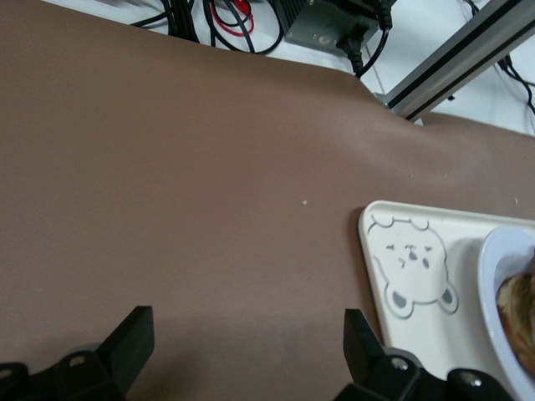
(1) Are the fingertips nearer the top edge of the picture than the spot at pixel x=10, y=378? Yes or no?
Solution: Yes
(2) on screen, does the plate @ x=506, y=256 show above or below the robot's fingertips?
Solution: Above
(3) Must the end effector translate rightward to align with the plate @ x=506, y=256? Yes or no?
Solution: Yes
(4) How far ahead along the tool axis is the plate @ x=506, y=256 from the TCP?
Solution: Approx. 0.197 m
